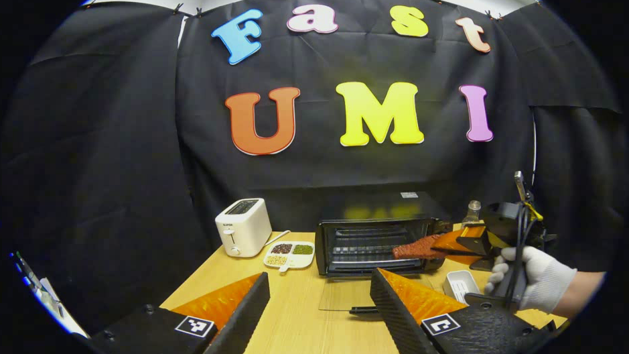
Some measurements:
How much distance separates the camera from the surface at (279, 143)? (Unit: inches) Somewhere near 30.7 in.
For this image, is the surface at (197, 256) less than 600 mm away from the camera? no
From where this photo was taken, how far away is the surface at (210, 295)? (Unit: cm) 9.6 cm.
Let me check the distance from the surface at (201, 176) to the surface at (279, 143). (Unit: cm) They're about 37.6 cm apart.
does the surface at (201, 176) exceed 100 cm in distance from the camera no
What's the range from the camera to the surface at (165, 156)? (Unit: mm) It's 694 mm away.
